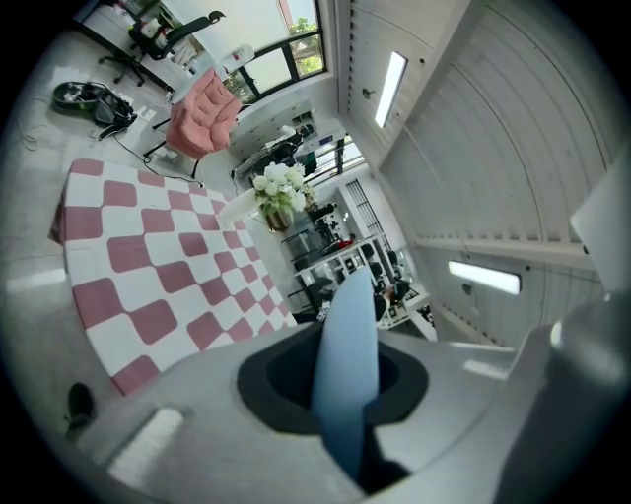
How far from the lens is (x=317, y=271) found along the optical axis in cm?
289.6

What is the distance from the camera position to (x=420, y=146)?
1729 millimetres

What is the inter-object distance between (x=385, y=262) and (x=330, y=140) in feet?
12.50

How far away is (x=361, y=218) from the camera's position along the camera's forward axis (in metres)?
4.16

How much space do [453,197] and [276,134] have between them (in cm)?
334.5

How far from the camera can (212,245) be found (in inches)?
15.39

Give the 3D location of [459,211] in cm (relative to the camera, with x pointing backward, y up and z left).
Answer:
(-166.5, 56.0, -198.0)

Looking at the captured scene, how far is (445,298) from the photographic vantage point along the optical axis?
2893 mm

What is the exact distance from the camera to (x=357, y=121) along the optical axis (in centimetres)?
288.8

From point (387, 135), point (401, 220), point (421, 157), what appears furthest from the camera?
point (401, 220)

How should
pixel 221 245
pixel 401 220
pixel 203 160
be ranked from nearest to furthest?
pixel 221 245 → pixel 203 160 → pixel 401 220

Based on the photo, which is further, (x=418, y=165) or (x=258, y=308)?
(x=418, y=165)

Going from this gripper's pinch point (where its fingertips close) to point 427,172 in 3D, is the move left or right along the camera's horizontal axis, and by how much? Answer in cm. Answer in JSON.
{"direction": "right", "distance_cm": 165.5}

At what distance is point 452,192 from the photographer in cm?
165.2

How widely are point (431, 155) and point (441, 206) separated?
84.3 centimetres

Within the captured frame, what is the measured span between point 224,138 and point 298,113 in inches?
77.16

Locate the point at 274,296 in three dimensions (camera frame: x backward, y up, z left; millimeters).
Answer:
(-593, -198, 203)

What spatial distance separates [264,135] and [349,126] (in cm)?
205.9

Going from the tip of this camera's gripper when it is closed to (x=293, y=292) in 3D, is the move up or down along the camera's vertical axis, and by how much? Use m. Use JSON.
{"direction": "down", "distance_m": 0.680}

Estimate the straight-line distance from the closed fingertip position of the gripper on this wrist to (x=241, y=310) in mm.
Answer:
396

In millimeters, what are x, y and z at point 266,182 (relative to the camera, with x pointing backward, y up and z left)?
(-381, 188, 157)

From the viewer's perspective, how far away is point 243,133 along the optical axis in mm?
2090

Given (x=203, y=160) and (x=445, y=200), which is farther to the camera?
(x=445, y=200)

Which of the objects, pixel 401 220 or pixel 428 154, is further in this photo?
pixel 401 220

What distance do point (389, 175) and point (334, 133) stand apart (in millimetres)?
2136

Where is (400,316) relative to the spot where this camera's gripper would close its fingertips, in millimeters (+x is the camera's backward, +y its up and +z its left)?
(-2872, -1462, -1750)

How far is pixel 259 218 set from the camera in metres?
2.51
